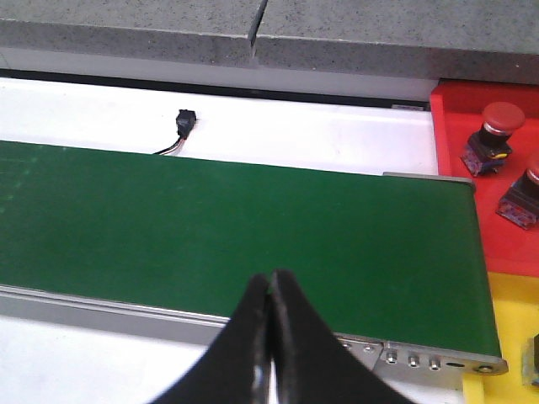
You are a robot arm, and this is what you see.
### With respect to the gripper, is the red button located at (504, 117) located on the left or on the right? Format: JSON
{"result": "right"}

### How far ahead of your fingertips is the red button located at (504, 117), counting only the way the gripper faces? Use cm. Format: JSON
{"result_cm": 29.9}

